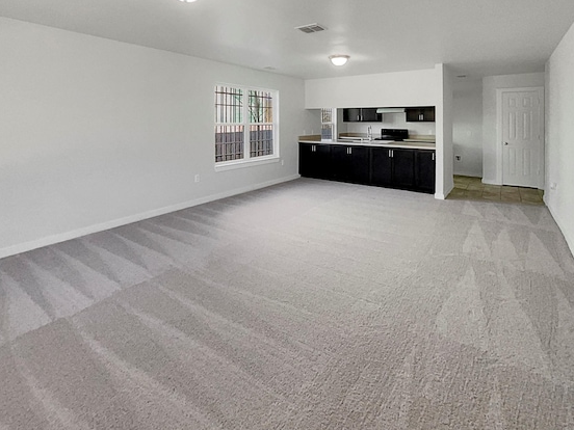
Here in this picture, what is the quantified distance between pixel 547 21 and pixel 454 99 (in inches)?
230

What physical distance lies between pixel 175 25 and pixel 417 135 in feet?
21.9

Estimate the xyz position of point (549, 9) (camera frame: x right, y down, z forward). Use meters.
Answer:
(2.37, -1.85, 3.43)

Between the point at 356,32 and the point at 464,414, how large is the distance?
3.90m

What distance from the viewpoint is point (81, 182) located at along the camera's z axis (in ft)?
15.0

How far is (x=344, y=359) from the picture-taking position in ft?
7.00

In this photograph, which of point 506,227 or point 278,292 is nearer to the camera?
point 278,292

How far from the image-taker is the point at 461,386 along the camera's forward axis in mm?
1883

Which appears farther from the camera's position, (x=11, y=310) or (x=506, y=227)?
(x=506, y=227)

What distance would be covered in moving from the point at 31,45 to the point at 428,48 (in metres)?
4.62

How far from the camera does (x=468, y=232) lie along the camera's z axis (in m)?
4.54

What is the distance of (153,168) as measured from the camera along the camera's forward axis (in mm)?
5434

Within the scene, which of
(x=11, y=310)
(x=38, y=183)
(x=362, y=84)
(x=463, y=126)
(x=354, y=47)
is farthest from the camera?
(x=463, y=126)

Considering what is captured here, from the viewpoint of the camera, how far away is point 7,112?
3861 millimetres

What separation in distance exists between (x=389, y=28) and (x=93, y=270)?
3.84 m

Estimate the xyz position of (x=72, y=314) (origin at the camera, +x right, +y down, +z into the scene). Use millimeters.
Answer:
(-1502, 695, 2713)

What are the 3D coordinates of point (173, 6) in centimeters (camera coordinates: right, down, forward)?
(-101, -185, 343)

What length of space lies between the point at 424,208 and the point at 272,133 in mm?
3572

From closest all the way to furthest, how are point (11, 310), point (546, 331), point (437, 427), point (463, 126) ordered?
point (437, 427), point (546, 331), point (11, 310), point (463, 126)

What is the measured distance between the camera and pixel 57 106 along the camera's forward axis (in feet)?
14.0

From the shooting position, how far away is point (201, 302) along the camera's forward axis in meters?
2.84

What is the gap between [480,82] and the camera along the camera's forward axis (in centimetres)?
808
